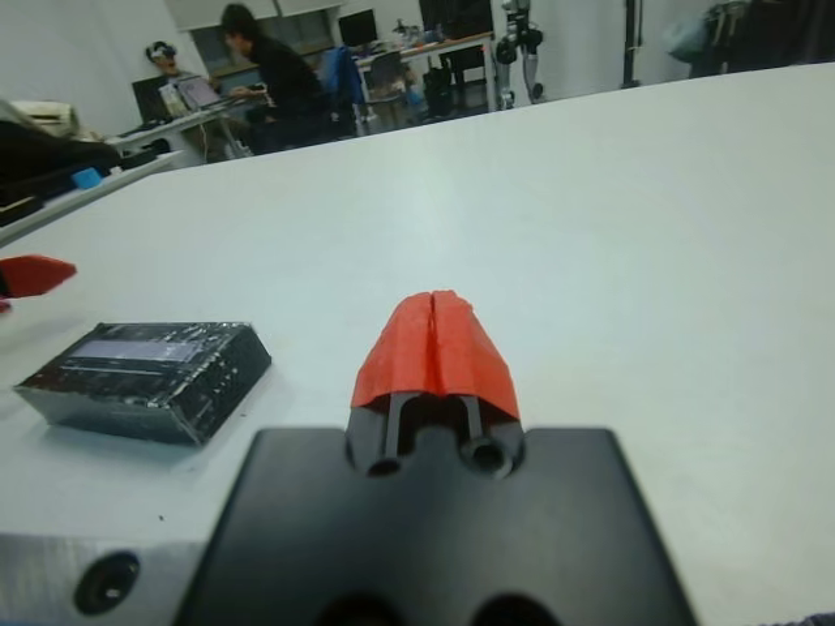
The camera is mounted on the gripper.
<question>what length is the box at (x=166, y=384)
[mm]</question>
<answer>120 millimeters.</answer>
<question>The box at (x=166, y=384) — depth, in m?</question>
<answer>0.17 meters.</answer>
